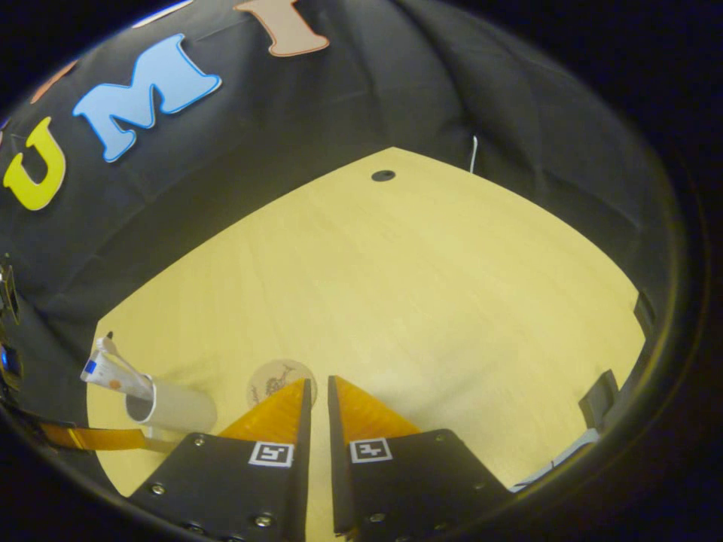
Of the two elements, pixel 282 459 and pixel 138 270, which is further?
pixel 138 270

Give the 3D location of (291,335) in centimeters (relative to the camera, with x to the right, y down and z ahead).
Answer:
(-8.6, 9.2, 29.4)

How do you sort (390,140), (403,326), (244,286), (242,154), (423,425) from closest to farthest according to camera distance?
(423,425)
(403,326)
(244,286)
(242,154)
(390,140)

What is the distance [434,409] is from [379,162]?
63.2 cm

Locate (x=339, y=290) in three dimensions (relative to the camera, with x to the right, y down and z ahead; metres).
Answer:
(-0.029, 0.030, 0.331)

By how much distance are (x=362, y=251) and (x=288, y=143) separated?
1.263ft

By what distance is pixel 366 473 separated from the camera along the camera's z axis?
5.1 centimetres

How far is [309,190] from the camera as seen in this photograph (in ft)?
1.93

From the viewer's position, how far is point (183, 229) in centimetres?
52.1

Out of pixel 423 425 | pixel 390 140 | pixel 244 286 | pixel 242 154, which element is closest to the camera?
pixel 423 425

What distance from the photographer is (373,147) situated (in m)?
0.62

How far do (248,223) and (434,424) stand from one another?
59.1 cm

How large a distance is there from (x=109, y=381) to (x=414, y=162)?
72.1cm

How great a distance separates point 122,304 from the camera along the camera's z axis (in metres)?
0.49

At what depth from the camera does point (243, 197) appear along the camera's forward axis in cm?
55.3

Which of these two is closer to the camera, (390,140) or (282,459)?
(282,459)

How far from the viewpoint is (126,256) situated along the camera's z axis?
0.46m

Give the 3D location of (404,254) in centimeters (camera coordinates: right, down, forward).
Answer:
(6.2, -2.7, 34.8)

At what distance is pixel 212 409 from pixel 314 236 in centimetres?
35.5

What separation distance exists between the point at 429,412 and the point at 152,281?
0.74 metres

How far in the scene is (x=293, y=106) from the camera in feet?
1.47

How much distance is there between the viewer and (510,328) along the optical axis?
23.0 cm
